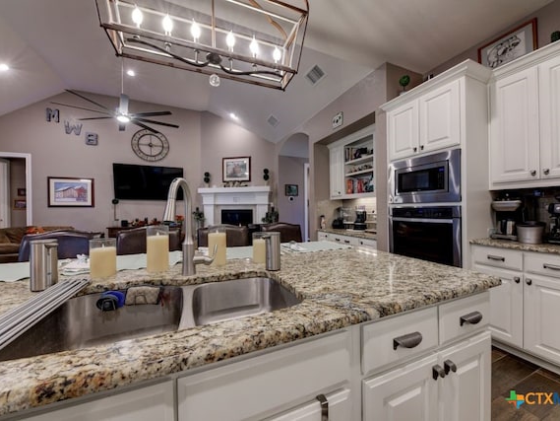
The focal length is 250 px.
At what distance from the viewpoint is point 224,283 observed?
3.58ft

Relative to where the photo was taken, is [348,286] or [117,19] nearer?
[348,286]

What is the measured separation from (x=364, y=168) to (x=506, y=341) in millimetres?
2467

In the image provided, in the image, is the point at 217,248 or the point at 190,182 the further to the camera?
the point at 190,182

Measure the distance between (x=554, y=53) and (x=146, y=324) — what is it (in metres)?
2.98

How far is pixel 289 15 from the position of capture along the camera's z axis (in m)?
2.29

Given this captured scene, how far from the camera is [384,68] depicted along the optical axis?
277cm

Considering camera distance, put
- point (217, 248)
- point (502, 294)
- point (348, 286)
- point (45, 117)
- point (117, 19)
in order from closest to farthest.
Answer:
point (348, 286)
point (217, 248)
point (117, 19)
point (502, 294)
point (45, 117)

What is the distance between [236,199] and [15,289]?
540 centimetres

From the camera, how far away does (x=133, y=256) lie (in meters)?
1.53

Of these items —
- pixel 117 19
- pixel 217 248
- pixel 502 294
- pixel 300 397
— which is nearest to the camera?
pixel 300 397

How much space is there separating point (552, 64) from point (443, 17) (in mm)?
906

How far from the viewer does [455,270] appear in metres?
1.10

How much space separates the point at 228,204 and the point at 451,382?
5831 millimetres

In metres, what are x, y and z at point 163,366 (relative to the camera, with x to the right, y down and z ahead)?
(-0.22, 0.29, 0.46)

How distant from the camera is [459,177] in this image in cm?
203

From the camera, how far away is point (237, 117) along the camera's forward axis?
6.15m

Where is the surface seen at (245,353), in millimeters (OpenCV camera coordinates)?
(-74, 307, 533)

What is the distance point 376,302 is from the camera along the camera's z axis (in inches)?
29.1

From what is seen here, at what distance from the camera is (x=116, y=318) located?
942 mm

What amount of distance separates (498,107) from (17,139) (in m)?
7.82

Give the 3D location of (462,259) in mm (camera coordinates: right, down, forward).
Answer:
(1500, 405, 2034)
